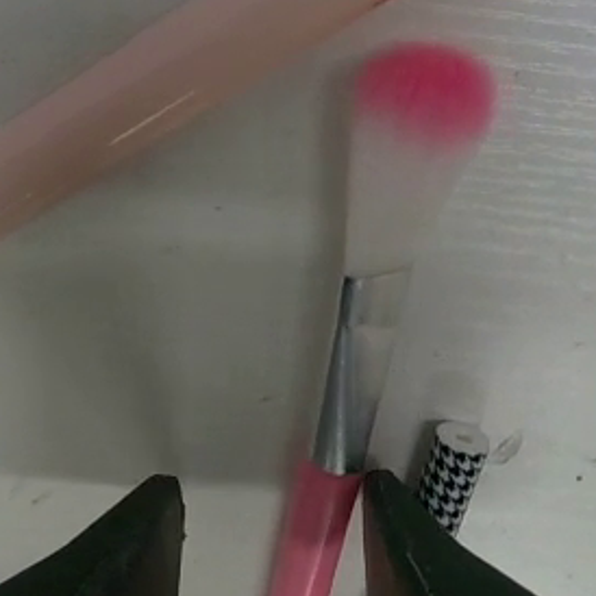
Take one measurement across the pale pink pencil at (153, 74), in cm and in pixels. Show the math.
True span ≈ 1.2 cm
Edge pixels: (133, 42), (182, 122)
Span in pixels = √((182 - 133)² + (122 - 42)²) = 94 px
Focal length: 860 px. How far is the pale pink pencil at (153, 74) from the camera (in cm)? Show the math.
Distance from the camera = focal length · true span / span in pixels = 860 · 1.2 / 94 = 11.0 cm
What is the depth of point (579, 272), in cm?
13.0
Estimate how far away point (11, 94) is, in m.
0.122
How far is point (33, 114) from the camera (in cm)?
12.2
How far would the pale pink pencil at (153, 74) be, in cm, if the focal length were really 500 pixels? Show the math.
Distance from the camera = focal length · true span / span in pixels = 500 · 1.2 / 94 = 6.4 cm
